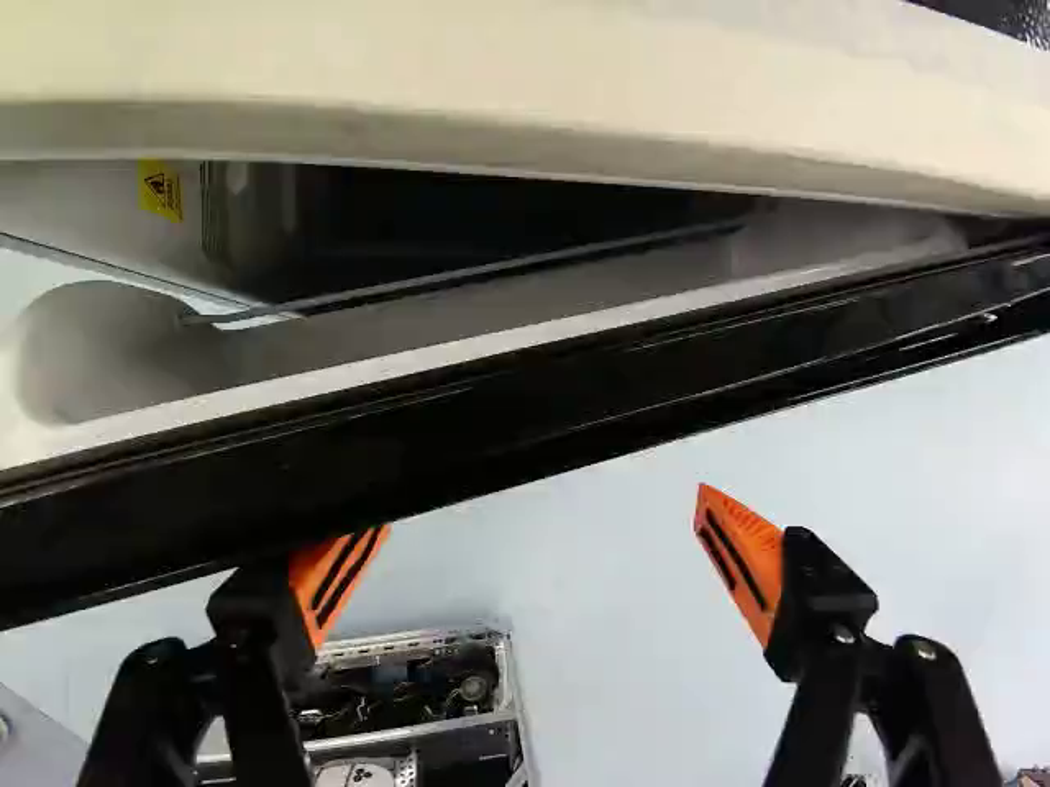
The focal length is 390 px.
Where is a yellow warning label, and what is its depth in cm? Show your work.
Position in the image: (158, 181)
Edges: (138, 191), (179, 191)
Span in the image = 179 − 138 = 41 px
Physical span ≈ 2.1 cm
Depth = focal length × physical span ÷ span in the image = 390 × 2.1 ÷ 41 = 20.0 cm
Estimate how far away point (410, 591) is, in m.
0.886
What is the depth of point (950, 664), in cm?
9.3
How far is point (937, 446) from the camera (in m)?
1.158
